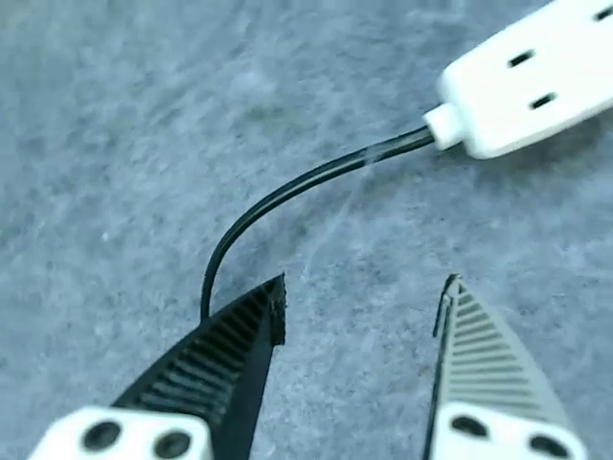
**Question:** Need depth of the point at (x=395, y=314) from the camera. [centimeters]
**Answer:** The distance between the lens and the point at (x=395, y=314) is 15.5 centimeters.

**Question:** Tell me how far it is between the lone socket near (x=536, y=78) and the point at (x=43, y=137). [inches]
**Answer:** The vector from the lone socket near (x=536, y=78) to the point at (x=43, y=137) has a length of 6.6 inches.

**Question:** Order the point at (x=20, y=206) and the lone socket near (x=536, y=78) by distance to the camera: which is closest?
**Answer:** Weighing the point at (x=20, y=206) against the lone socket near (x=536, y=78) for camera distance, the nearer is the lone socket near (x=536, y=78).

